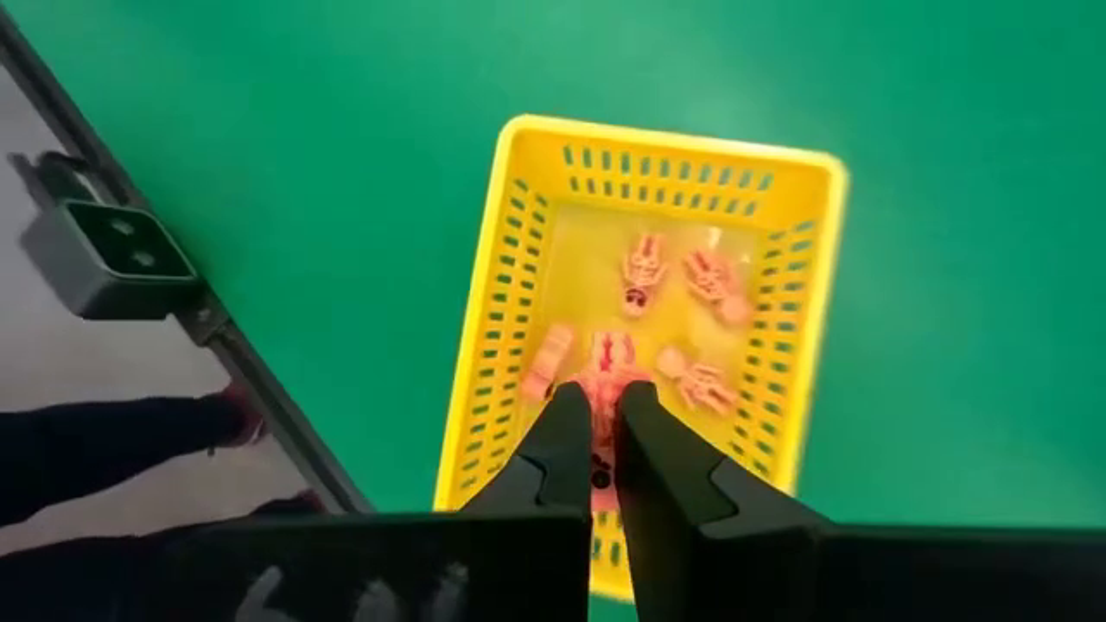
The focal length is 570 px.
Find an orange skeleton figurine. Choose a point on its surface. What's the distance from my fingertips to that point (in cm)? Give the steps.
Where the fingertips would meet: pixel (610, 409), depth: about 10.9 cm
Orange skeleton figurine: pixel (643, 266), depth: about 22.6 cm
Ahead = object depth - fingertip depth = 22.6 - 10.9 = 11.7 cm
Right of the fingertips: about 2.5 cm
Down from the fingertips: about -3.7 cm
Total distance = sqrt(ahead^2 + right^2 + down^2) = sqrt(11.7^2 + 2.5^2 + (-3.7)^2) = 12.5 cm
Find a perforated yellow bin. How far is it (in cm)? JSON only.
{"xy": [574, 166], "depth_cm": 20.2}
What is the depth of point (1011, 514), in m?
0.205
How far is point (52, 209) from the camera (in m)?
0.230
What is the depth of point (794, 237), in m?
0.194
